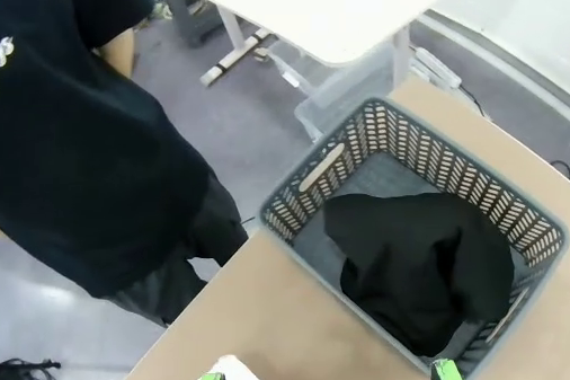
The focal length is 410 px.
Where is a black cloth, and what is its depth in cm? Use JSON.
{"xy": [429, 265], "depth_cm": 36.5}
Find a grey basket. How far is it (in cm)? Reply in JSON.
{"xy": [384, 153], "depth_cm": 59.0}
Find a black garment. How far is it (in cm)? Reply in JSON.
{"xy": [159, 297], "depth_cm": 77.2}
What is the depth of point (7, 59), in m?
0.305
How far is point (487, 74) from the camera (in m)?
1.599
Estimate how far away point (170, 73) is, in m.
1.901
